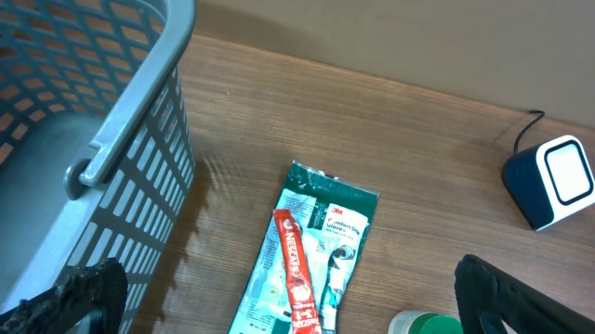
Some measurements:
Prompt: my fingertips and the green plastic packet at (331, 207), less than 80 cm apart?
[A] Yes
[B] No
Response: [A] Yes

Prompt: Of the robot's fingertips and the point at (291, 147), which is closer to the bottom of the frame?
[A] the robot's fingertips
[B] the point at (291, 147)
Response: [A] the robot's fingertips

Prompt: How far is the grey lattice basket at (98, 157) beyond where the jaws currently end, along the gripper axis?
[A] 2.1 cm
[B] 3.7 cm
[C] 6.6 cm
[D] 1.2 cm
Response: [C] 6.6 cm

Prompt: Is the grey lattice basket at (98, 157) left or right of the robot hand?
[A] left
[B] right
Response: [A] left

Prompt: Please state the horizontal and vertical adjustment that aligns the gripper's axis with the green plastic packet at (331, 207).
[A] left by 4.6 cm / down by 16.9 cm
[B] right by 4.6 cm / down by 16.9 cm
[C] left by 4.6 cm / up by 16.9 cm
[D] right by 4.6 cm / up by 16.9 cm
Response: [B] right by 4.6 cm / down by 16.9 cm

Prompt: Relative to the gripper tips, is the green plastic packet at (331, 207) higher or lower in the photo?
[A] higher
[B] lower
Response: [A] higher

